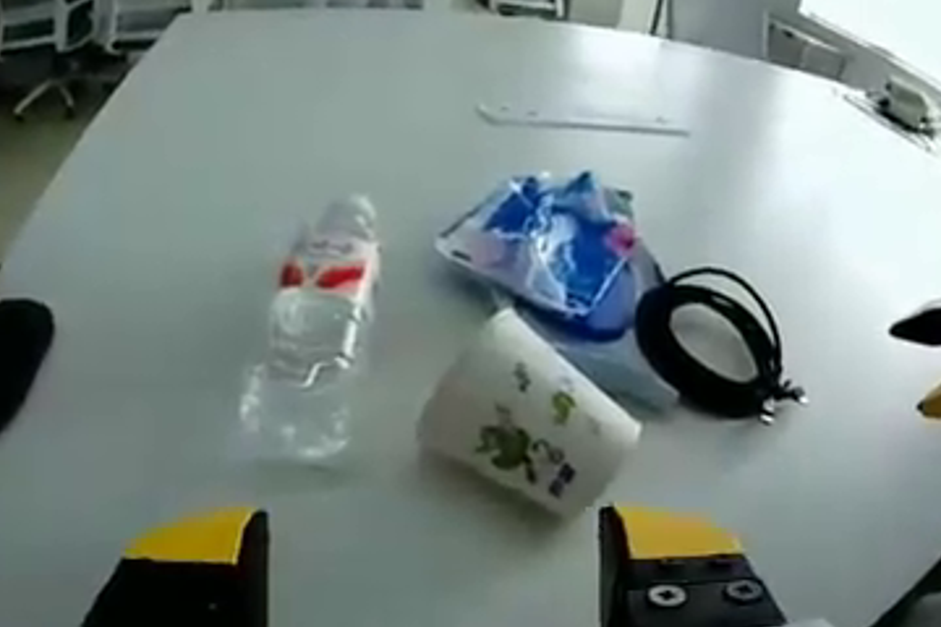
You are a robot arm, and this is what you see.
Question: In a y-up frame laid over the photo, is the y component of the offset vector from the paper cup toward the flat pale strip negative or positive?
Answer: Positive.

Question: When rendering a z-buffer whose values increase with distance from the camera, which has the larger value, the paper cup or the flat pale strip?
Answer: The flat pale strip.

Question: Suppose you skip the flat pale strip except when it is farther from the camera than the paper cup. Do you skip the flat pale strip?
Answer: No.

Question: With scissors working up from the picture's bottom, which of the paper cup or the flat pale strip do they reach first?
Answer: The paper cup.

